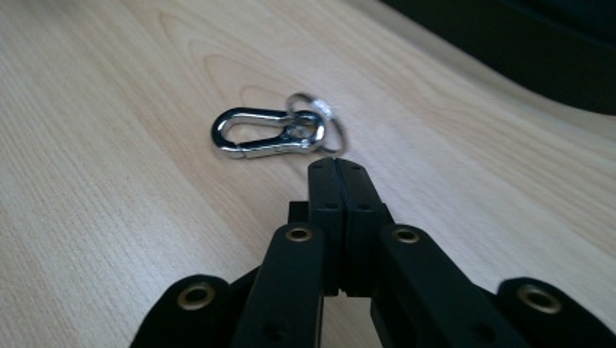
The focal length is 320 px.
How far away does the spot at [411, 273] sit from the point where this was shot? Close to 2.4 in.
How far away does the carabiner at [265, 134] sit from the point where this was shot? Close to 5.4 in.
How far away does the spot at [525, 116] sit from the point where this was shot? Close to 5.4 in.
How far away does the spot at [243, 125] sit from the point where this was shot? Close to 5.5 in.
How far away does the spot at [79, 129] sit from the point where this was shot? Close to 5.6 in.
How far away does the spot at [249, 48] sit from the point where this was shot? Close to 6.3 in.
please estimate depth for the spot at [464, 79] Looks like 5.8 in.
